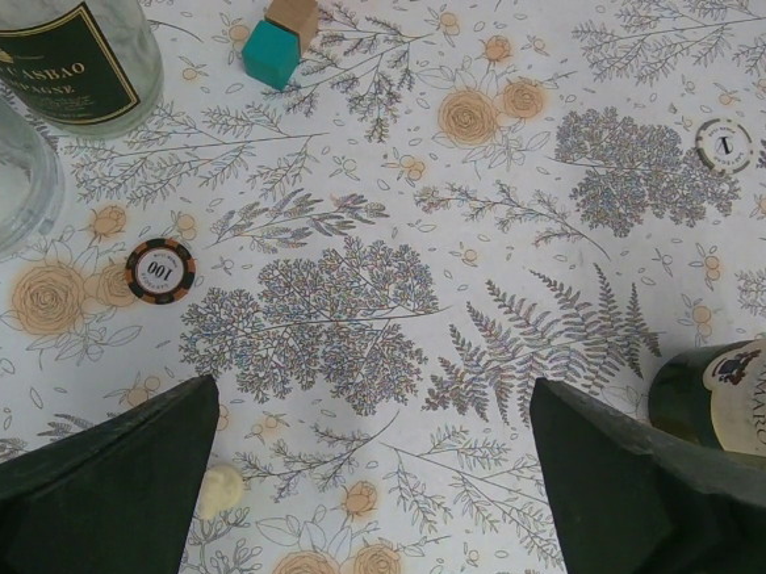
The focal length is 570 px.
To line the gripper up with the poker chip located at [159, 272], it needs to move 0.128 m to the left.
Relative to the gripper, the teal cube is on the left.
